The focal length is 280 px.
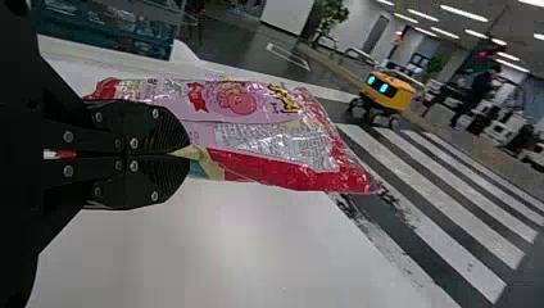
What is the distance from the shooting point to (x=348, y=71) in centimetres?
766.2

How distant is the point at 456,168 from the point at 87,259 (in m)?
4.864

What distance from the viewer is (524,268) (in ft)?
7.709

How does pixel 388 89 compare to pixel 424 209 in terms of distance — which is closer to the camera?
pixel 424 209

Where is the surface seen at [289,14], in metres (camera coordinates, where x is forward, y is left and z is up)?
(10.738, -0.499, 5.346)

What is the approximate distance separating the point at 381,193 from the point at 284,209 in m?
2.222

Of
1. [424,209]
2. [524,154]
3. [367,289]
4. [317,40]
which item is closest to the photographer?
[367,289]

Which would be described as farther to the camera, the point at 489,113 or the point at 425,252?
the point at 489,113

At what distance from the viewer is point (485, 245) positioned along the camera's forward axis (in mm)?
2435

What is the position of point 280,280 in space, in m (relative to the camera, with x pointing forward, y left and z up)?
(0.351, -0.005, -0.161)

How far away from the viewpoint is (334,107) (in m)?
4.345

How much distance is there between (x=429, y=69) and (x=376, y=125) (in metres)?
9.208

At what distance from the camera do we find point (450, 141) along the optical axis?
5817mm

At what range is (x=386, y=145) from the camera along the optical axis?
147.53 inches

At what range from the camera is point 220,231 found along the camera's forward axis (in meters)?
0.379

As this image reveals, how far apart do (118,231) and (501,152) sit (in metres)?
8.174

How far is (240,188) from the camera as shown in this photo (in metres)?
0.476
